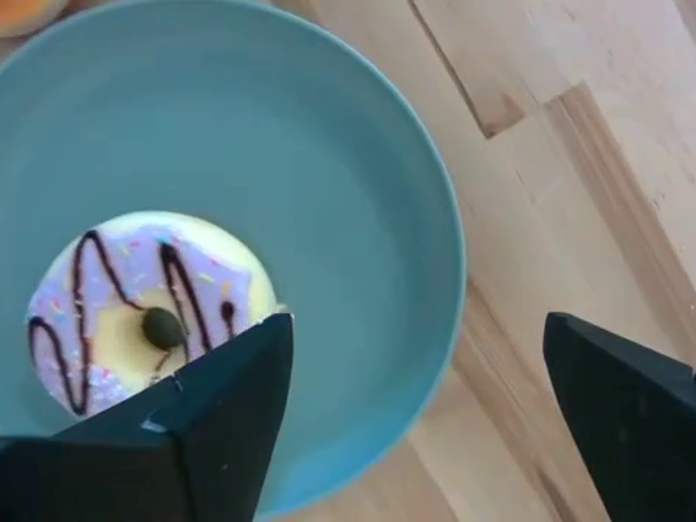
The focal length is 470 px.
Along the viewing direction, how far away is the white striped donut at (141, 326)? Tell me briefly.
It's roughly 17.1 centimetres from the lens.
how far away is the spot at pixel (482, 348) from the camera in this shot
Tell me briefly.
Approximately 18.6 centimetres.
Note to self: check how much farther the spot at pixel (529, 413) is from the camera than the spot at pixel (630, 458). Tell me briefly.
11.4 centimetres behind.
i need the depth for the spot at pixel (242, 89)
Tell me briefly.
17.7 centimetres from the camera.
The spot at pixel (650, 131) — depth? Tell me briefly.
The camera is 17.4 centimetres from the spot at pixel (650, 131).
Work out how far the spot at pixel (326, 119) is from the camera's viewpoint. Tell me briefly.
I'd say 17.5 centimetres.
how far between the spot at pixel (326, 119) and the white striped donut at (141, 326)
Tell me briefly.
roughly 9.9 centimetres
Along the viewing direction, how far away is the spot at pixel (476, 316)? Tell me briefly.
Roughly 18.5 centimetres from the viewpoint.
